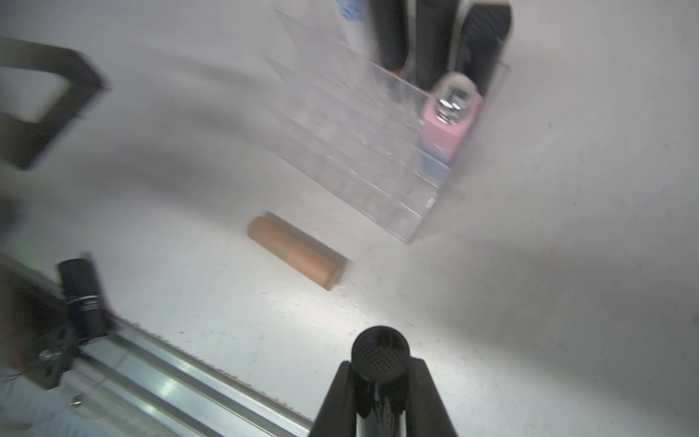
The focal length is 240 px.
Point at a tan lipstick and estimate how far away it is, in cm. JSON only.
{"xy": [297, 251], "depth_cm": 19.6}
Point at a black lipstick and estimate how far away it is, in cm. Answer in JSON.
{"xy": [380, 354], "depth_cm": 8.4}
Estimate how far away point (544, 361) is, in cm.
17.5
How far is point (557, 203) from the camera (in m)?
0.180
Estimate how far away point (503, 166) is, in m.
0.188
